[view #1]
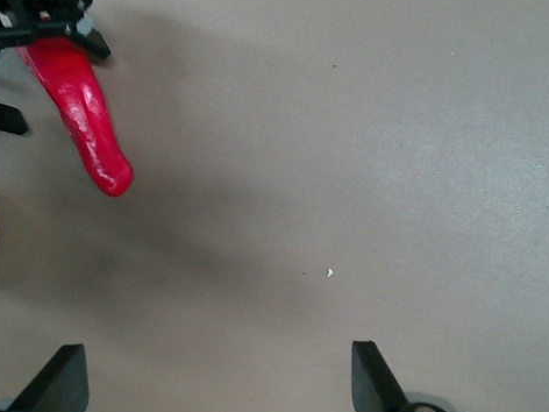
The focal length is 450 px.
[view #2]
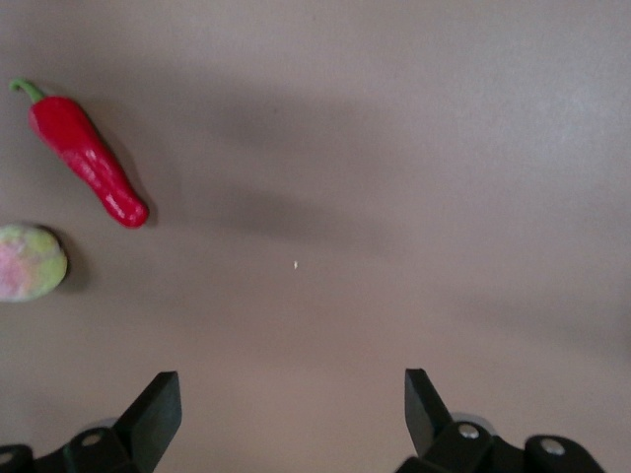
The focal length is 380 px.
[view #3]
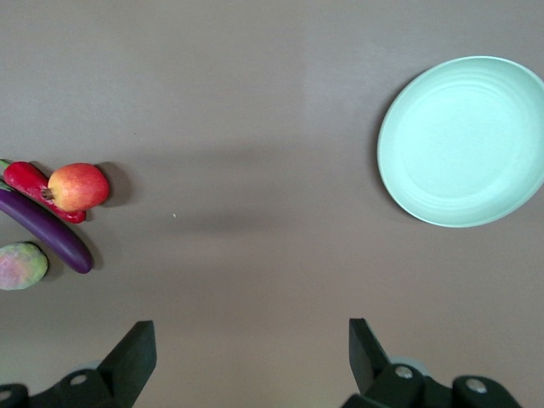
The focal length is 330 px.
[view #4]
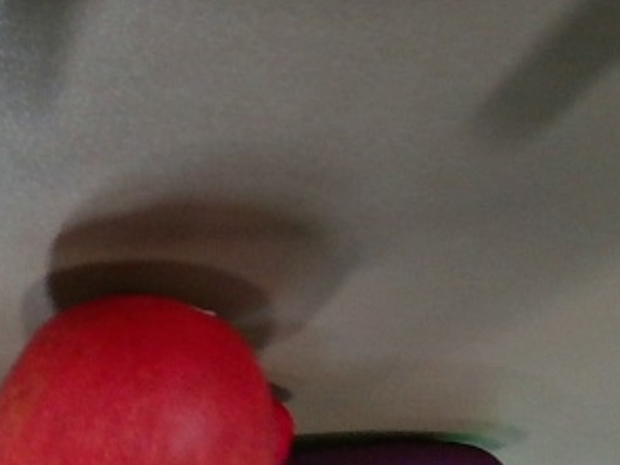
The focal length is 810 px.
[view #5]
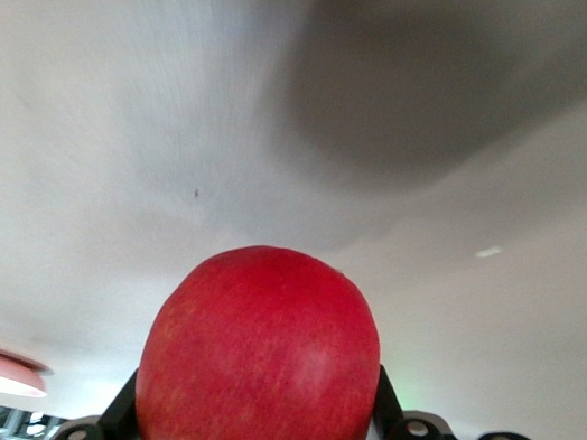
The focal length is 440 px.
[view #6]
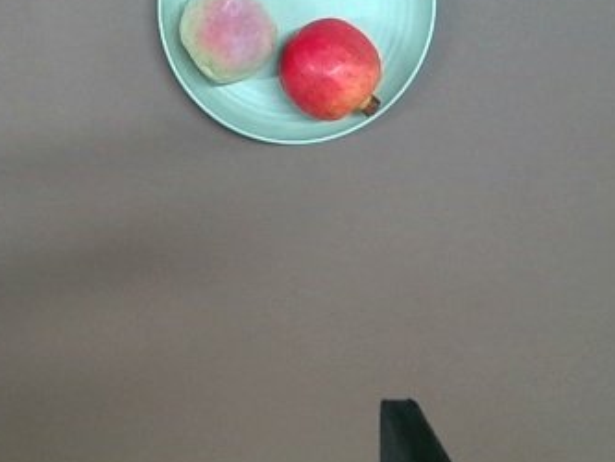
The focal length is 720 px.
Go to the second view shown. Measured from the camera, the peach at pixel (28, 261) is 36.8 cm away.
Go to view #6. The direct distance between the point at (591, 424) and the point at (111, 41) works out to 56.7 cm.
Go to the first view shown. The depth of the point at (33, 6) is 24.6 cm.
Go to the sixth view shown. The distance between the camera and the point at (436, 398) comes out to 70.4 cm.
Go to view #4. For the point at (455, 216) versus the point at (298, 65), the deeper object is the point at (455, 216).
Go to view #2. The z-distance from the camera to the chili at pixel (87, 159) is 33.7 cm.
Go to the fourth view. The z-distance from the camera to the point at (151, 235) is 18.6 cm.
